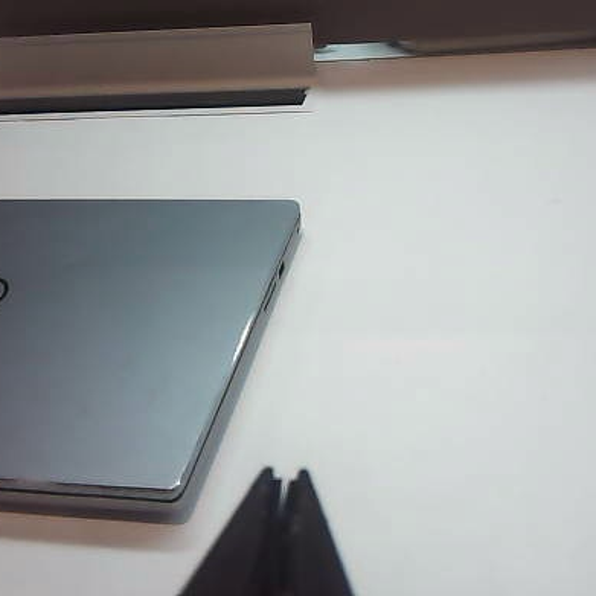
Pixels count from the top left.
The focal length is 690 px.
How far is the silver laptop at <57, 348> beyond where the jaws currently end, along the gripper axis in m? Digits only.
0.192
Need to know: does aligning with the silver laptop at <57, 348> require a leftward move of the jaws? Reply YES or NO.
YES
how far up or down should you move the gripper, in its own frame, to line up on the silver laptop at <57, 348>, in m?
down by 0.145
